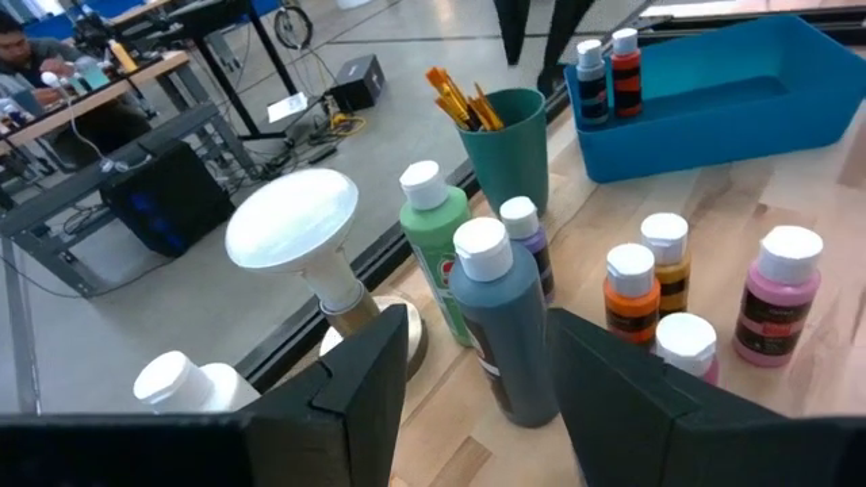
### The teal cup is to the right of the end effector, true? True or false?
True

